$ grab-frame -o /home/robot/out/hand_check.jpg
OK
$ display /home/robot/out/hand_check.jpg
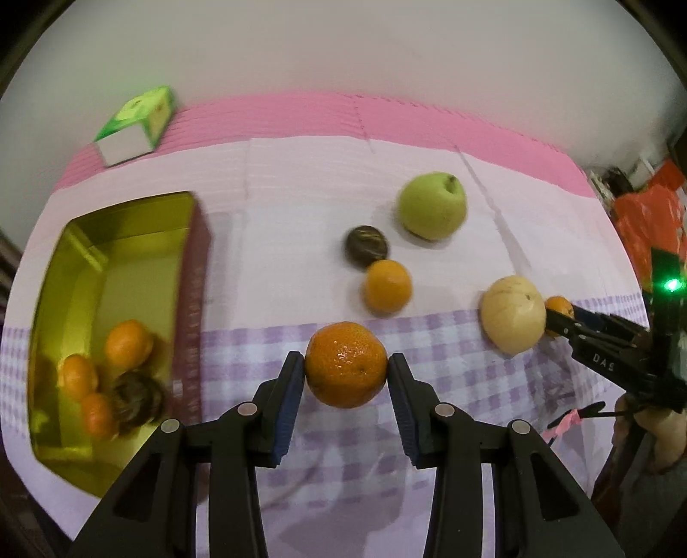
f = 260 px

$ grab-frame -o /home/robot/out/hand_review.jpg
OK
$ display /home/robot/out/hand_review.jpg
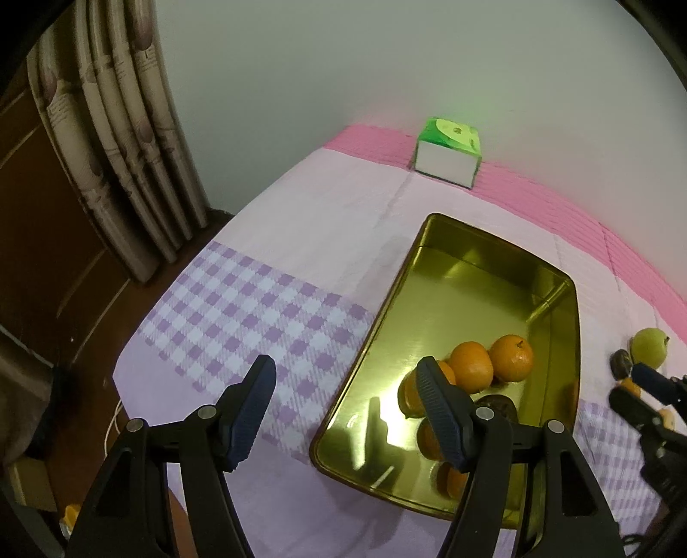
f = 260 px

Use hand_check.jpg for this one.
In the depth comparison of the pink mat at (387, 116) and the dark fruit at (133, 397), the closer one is the dark fruit.
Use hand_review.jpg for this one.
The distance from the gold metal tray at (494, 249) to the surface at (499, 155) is 0.293 metres.
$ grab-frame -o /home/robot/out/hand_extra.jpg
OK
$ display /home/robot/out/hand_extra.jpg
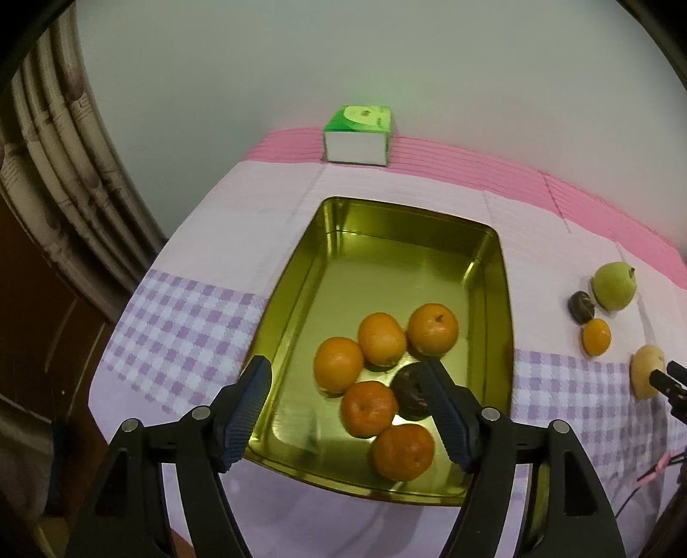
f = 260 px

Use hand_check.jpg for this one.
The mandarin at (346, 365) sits 0.108 metres from the camera.
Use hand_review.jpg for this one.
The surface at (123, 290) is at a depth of 0.854 metres.
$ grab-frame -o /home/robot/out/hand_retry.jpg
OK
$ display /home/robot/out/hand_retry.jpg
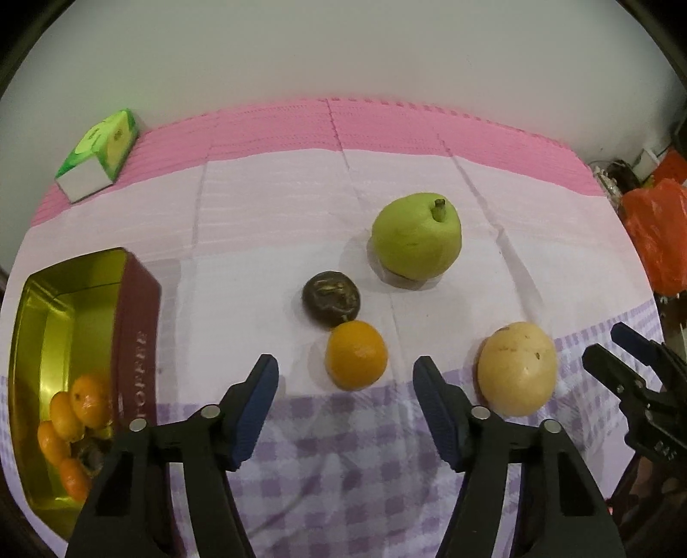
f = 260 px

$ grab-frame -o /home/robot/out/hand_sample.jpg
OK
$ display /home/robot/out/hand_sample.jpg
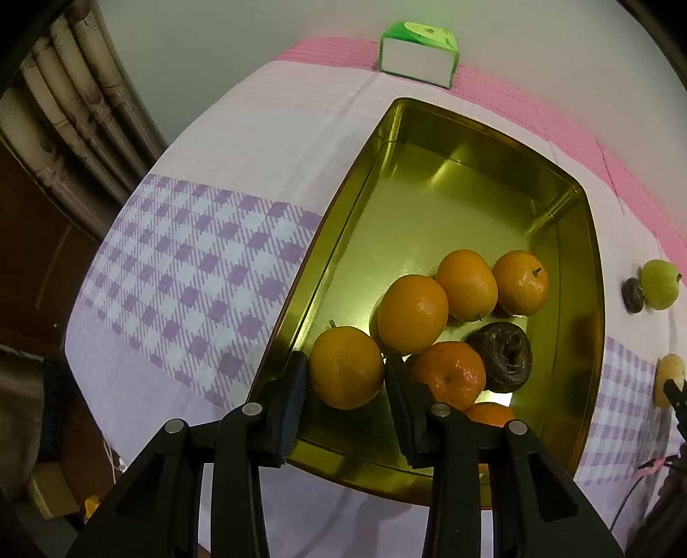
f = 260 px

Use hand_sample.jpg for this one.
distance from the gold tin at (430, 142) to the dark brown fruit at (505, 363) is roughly 0.176 metres
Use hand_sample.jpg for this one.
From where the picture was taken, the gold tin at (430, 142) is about 0.186 metres away.
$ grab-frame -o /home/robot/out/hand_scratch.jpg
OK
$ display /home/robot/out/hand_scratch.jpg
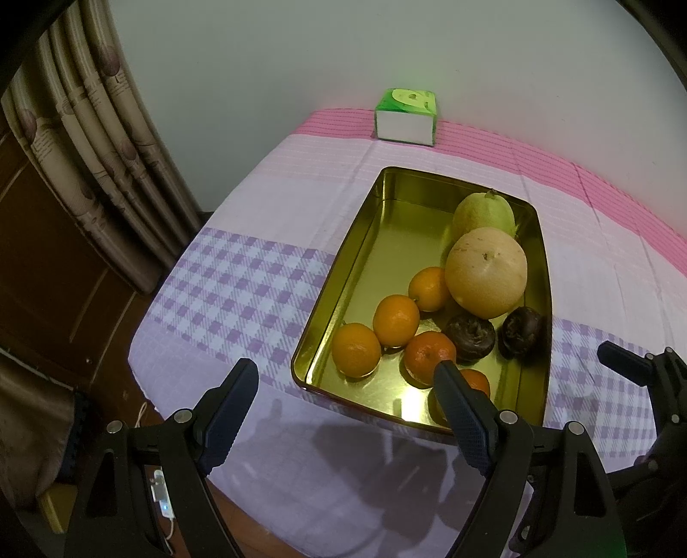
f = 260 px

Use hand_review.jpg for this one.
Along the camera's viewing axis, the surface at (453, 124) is 0.354 metres out.
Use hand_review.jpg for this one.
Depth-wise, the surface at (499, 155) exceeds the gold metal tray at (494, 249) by 0.151 metres.
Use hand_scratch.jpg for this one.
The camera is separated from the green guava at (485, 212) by 0.197 metres.
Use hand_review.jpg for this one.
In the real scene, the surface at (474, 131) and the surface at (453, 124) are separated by 0.041 metres, point to point.
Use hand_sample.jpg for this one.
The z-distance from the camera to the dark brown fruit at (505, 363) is 0.118 metres.
